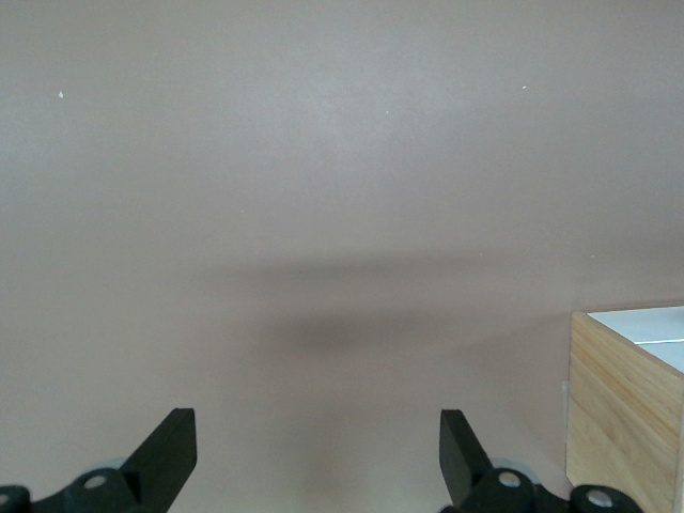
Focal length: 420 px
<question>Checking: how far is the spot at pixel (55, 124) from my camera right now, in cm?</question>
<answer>51.0</answer>
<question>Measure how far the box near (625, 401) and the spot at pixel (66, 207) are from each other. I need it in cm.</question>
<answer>71.1</answer>
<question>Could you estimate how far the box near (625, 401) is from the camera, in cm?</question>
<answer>45.2</answer>
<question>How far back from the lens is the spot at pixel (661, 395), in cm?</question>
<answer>39.6</answer>
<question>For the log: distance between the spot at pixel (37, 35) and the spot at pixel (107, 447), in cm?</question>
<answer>56.0</answer>
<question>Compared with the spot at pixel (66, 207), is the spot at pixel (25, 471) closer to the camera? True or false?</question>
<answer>false</answer>
